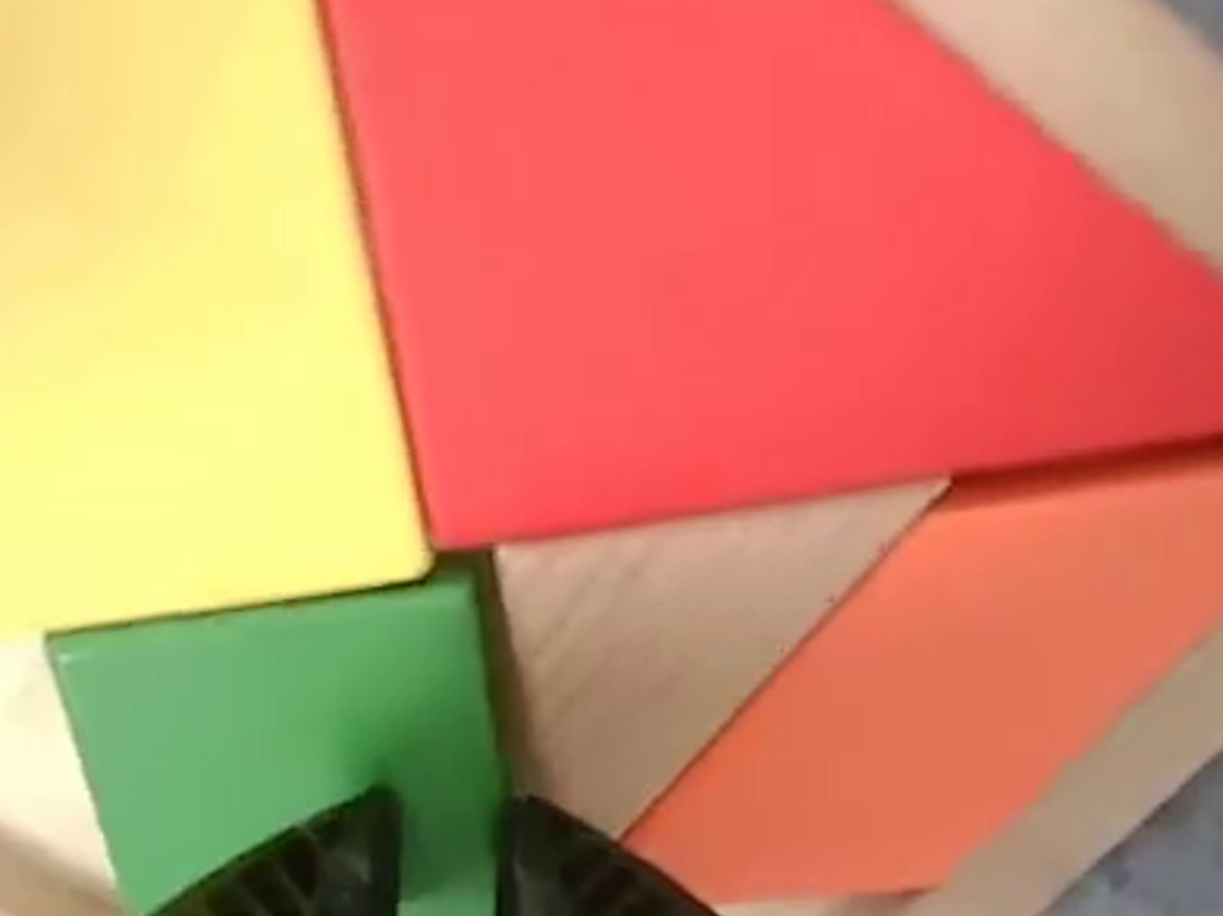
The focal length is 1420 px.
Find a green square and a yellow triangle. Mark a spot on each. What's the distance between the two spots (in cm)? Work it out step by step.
Green square: at (277, 745), depth ≈ 11.7 cm
Yellow triangle: at (76, 356), depth ≈ 10.4 cm
Difference across the image ≈ 3.3 cm
Depth difference = 11.7 − 10.4 = 1.3 cm
Total distance = √(difference across the image² + depth difference²) = √(3.3² + 1.3²) = 3.5 cm
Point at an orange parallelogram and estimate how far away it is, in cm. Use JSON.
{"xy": [989, 666], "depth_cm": 11.1}
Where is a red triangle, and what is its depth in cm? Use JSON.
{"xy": [735, 199], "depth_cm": 9.6}
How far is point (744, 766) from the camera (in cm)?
11.7
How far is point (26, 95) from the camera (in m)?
0.096
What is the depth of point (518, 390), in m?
0.103
